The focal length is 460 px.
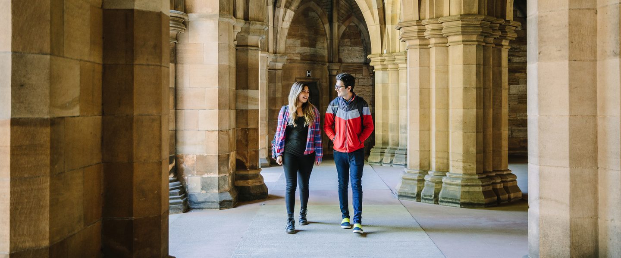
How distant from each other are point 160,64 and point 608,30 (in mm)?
2824

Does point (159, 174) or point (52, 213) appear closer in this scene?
point (52, 213)

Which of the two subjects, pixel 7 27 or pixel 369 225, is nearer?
pixel 7 27

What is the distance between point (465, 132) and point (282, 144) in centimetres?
293

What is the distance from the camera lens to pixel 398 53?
39.7 ft

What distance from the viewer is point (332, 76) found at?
16.3 metres

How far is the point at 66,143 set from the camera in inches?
96.7

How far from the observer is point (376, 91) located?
13.1 m

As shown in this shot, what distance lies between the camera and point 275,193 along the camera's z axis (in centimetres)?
753

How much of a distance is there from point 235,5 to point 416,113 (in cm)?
309

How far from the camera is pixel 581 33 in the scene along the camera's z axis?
9.71ft

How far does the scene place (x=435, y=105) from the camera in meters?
6.65

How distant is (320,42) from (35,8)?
13.9 m

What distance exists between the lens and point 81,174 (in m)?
2.62

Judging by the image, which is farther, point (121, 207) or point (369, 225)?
point (369, 225)

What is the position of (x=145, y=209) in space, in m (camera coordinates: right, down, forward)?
(-1.05, 0.51, 2.95)

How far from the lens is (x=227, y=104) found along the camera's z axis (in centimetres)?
634

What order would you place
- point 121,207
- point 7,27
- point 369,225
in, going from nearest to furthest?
point 7,27, point 121,207, point 369,225

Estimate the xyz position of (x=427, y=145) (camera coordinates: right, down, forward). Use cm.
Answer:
(174, 24, 692)

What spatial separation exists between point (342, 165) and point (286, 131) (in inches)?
26.9

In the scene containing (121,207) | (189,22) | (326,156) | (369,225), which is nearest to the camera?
(121,207)

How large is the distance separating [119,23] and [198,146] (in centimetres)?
349

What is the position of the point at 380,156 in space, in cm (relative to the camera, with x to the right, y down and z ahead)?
(190, 75, 1258)
